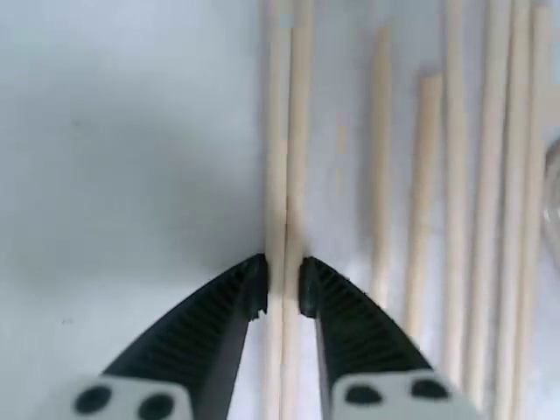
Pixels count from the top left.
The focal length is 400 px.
the pale wooden chopsticks at pixel (293, 132) depth value (millimeters): 129
the spot at pixel (54, 253) distance to camera (millimeters): 128
d(the pale wooden chopsticks at pixel (293, 132), the spot at pixel (227, 298)) (millimeters): 57
camera-to-spot at pixel (400, 102) distance (millimeters): 127
